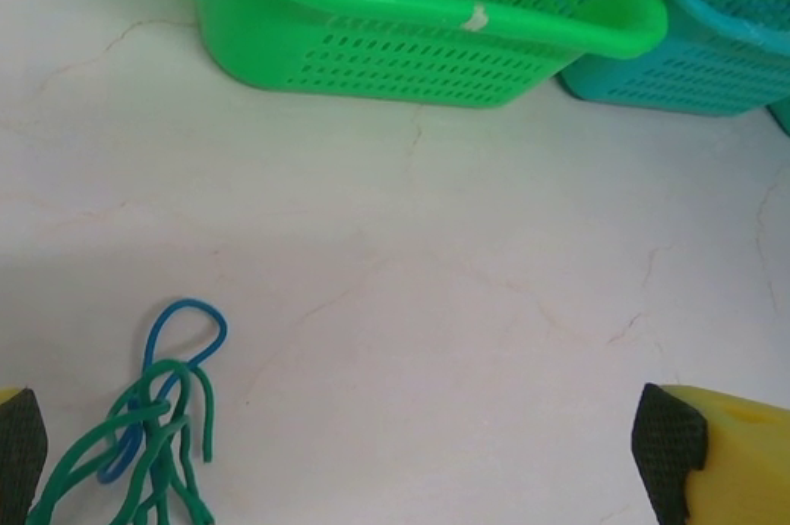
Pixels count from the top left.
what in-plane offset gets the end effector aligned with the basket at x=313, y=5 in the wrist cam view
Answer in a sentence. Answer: The sideways and vertical offset from the gripper's axis to the basket at x=313, y=5 is 0.8 cm left and 4.1 cm up.
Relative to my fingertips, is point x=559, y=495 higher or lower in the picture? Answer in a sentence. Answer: Point x=559, y=495 is lower in the picture.
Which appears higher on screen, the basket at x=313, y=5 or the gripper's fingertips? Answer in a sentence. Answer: The basket at x=313, y=5 is higher in the photo.
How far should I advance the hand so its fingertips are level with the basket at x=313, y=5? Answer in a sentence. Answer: The approach depth from the fingertips to the basket at x=313, y=5 is about 15.3 cm.
